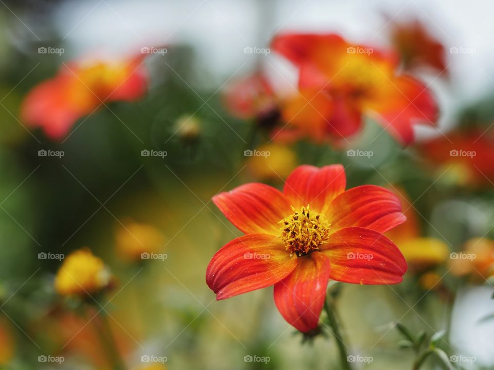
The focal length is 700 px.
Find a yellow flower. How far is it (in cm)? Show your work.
Position in the image: (82, 274)
Endpoints: (55, 280), (107, 268)
Size in pixels = sqrt((107 - 55)**2 + (280 - 268)**2) = 53 px
Real size ~ 1.1 cm
Distance from the camera = focal length * real size / size in pixels = 700 * 1.1 / 53 = 14.5 cm
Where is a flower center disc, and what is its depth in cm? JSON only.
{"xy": [304, 231], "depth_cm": 12.7}
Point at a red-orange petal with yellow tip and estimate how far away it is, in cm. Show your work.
Position in the image: (249, 265)
Endpoints: (206, 280), (295, 255)
Size in pixels = sqrt((295 - 206)**2 + (280 - 255)**2) = 92 px
Real size ~ 1.6 cm
Distance from the camera = focal length * real size / size in pixels = 700 * 1.6 / 92 = 12.2 cm
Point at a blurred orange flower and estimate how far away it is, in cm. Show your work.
Position in the image: (349, 89)
Endpoints: (272, 46), (436, 114)
Size in pixels = sqrt((436 - 272)**2 + (114 - 46)**2) = 178 px
Real size ~ 4.0 cm
Distance from the camera = focal length * real size / size in pixels = 700 * 4.0 / 178 = 15.7 cm
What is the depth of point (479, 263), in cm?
14.5
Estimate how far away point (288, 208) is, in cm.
12.9
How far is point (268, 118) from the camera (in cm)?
15.9
